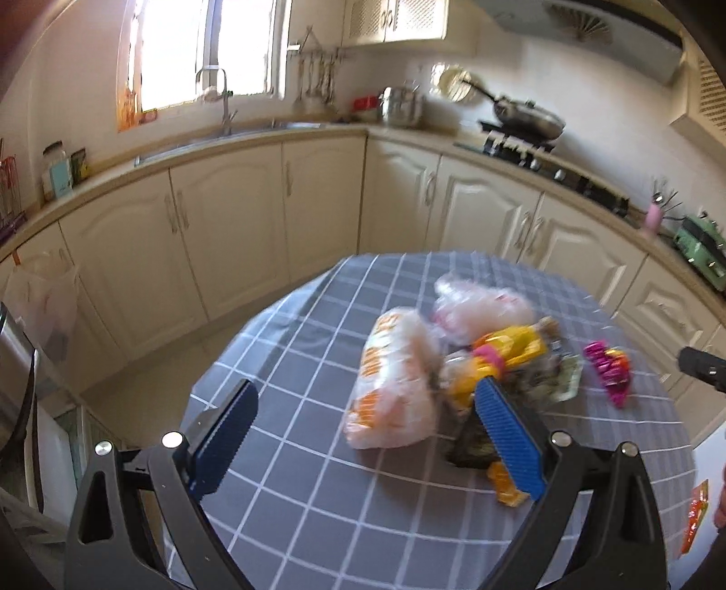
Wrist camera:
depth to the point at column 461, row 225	100 centimeters
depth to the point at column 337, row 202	124 centimeters
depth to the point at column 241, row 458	16 centimeters
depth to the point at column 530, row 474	6 centimeters
